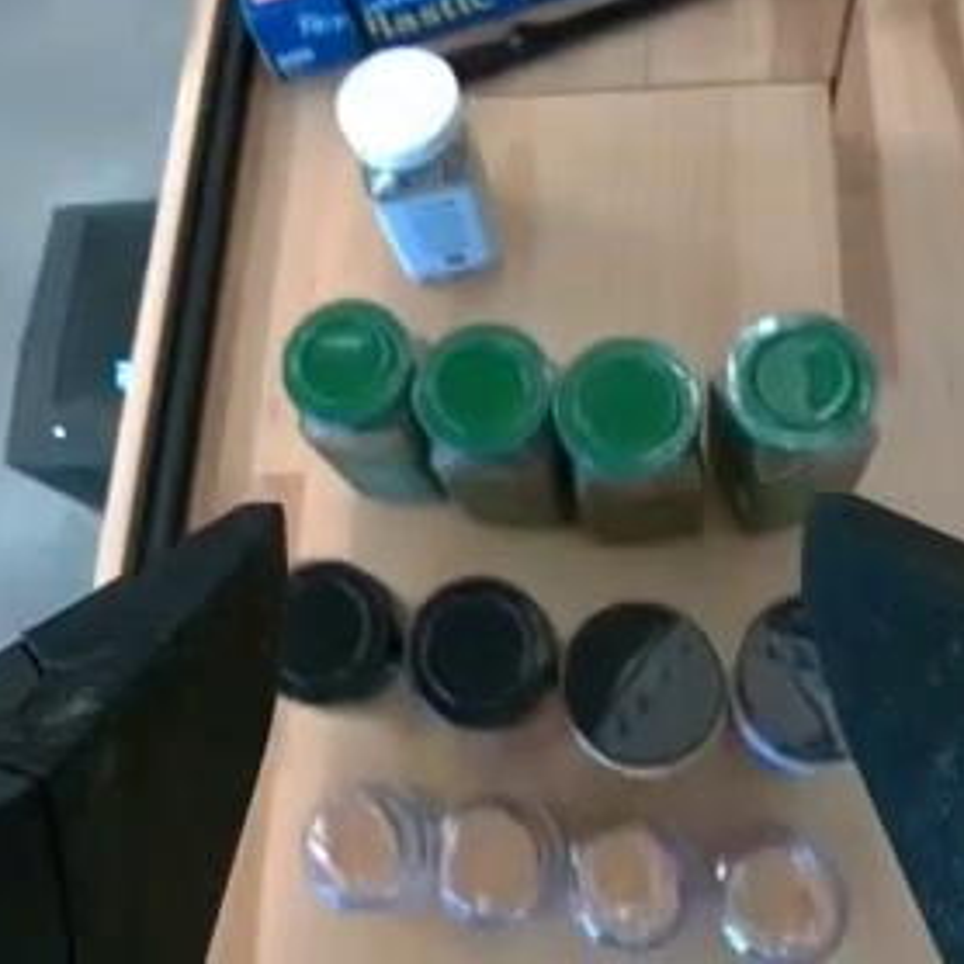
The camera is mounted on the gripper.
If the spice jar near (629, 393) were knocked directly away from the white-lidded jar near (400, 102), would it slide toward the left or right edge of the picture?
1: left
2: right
2
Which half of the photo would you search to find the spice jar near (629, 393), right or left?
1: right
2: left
1
